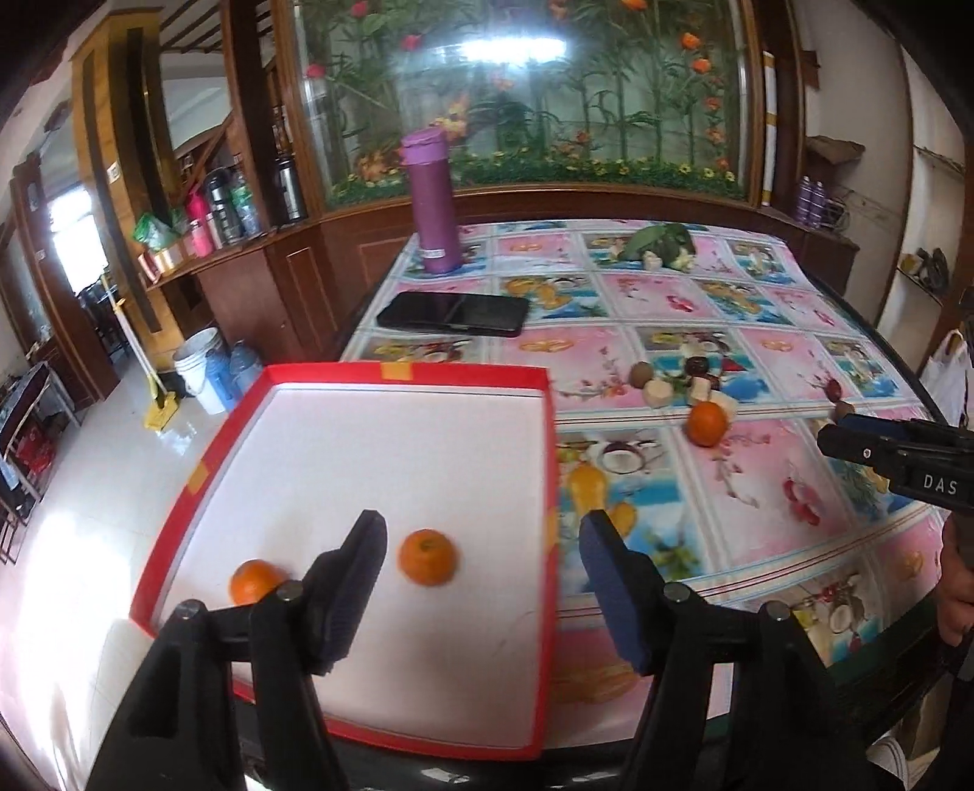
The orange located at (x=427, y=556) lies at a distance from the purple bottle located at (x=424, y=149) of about 484 millimeters.
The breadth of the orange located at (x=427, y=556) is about 31 millimeters.
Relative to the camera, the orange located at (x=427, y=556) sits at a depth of 181 millimeters.
